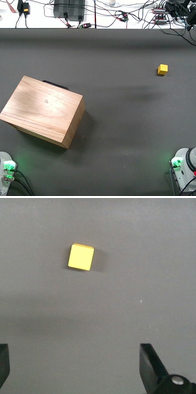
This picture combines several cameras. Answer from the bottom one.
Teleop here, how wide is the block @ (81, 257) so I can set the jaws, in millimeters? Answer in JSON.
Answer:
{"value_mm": 54}
